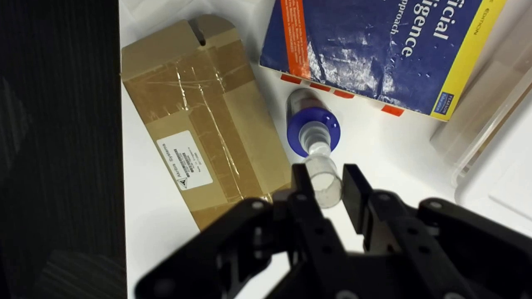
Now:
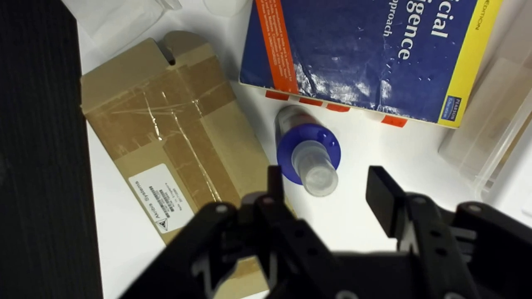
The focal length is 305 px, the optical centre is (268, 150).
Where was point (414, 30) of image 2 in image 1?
[418, 31]
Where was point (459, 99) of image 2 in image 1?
[451, 96]
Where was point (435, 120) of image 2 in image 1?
[429, 113]
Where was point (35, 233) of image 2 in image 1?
[53, 186]
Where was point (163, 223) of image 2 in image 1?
[183, 181]
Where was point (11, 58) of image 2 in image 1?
[37, 17]
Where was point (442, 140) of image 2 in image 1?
[435, 130]
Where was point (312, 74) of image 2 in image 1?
[324, 63]
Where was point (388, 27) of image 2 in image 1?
[395, 26]
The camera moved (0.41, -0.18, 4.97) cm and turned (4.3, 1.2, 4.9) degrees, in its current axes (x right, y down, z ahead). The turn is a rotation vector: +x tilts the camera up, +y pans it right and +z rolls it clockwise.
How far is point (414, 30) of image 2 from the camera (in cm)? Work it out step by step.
In image 1: (418, 31)
Lens distortion: small
Without the rotation = (418, 31) rotated by (-4.3, -1.2, -4.9) degrees = (397, 46)
Shift in x = 397 - 414 = -17 px
Pixels from centre = 397 - 268 = 129 px
Depth = (focal length * move right - pixels from centre * move ahead) / shift = (305 * 0.41 - 129 * 4.97) / (-17) = (125.05 - 641.13) / (-17) = -516.08 / (-17) = 30.4 cm
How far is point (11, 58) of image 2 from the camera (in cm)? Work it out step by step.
In image 1: (37, 17)
Lens distortion: small
Without the rotation = (37, 17) rotated by (-4.3, -1.2, -4.9) degrees = (24, 61)
Shift in x = 24 - 11 = 13 px
Pixels from centre = 24 - 268 = -244 px
Depth = (focal length * move right - pixels from centre * move ahead) / shift = (305 * 0.41 - (-244) * 4.97) / 13 = (125.05 - (-1212.68)) / 13 = 1337.73 / 13 = 102.9 cm
